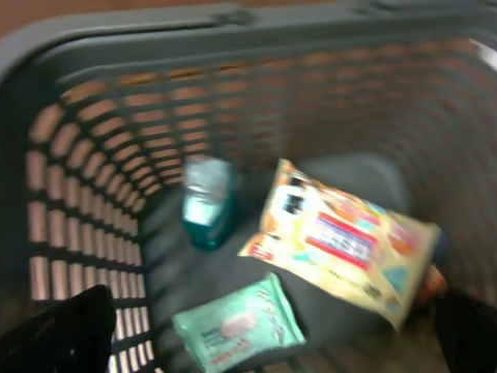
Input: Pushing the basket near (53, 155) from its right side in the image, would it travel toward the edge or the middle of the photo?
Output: the edge
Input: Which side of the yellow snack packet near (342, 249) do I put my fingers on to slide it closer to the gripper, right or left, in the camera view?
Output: right
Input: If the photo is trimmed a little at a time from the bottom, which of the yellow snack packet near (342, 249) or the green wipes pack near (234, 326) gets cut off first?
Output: the green wipes pack
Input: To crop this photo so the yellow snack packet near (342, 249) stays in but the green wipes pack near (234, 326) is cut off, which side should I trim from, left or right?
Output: left
